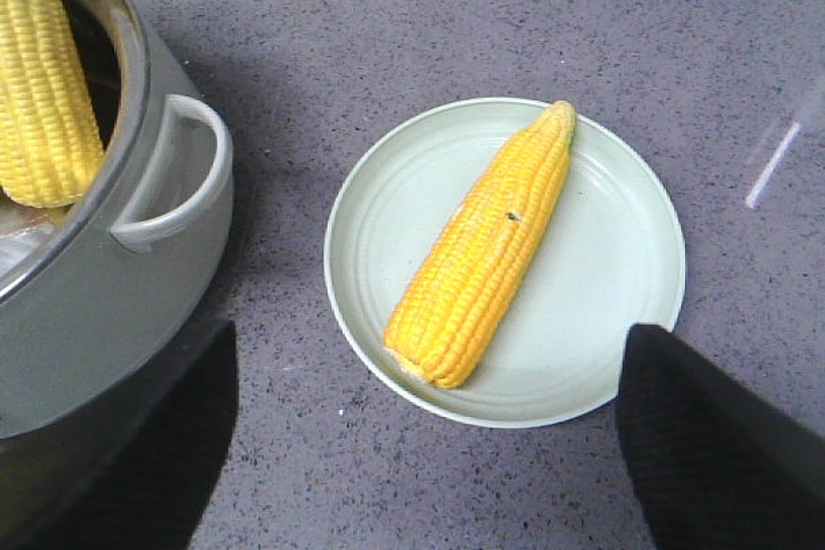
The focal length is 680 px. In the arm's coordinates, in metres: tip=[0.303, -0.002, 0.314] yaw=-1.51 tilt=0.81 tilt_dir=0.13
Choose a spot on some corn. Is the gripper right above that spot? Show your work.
Corn: at (442, 325)
Going straight down, the gripper lands at: (458, 466)
Gap right in the image: about -0.007 m
Gap up in the image: about 0.061 m
Image right, in the arm's axes = (cos(yaw), sin(yaw)) = (cos(-1.51), sin(-1.51)) = (0.061, -0.998)
Image up, in the arm's axes = (-sin(yaw), cos(yaw)) = (0.998, 0.061)
Move = gap right * image right + gap up * image up = -0.007 * (0.061, -0.998) + 0.061 * (0.998, 0.061) = (0.060, 0.011) m
New position = tip + move = (0.303, -0.002) + (0.060, 0.011) = (0.363, 0.009) m
Distance to move = sqrt(0.060^2 + 0.011^2) = 0.061 m
Lined up (within 0.02 m)? 0.061 >= 0.02, so no
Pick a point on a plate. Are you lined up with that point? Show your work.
Plate: at (608, 265)
Going straight down, the gripper lands at: (458, 466)
Gap right in the image: about 0.084 m
Gap up in the image: about 0.105 m
Image right, in the arm's axes = (cos(yaw), sin(yaw)) = (cos(-1.51), sin(-1.51)) = (0.061, -0.998)
Image up, in the arm's axes = (-sin(yaw), cos(yaw)) = (0.998, 0.061)
Move = gap right * image right + gap up * image up = 0.084 * (0.061, -0.998) + 0.105 * (0.998, 0.061) = (0.110, -0.077) m
New position = tip + move = (0.303, -0.002) + (0.110, -0.077) = (0.413, -0.079) m
Distance to move = sqrt(0.110^2 + (-0.077)^2) = 0.134 m
Lined up (within 0.02 m)? 0.134 >= 0.02, so no
